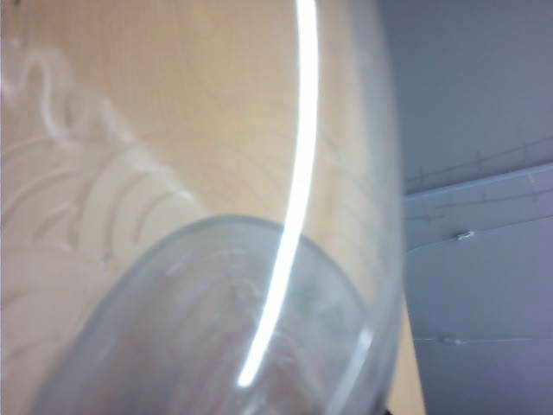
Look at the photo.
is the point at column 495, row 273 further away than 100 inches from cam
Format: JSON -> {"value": false}
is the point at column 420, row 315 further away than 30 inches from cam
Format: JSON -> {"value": true}
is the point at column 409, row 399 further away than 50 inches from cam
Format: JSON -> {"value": false}
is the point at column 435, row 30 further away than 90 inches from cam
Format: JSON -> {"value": false}
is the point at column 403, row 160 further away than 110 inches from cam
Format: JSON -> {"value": false}
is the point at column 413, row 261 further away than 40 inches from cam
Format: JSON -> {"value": true}
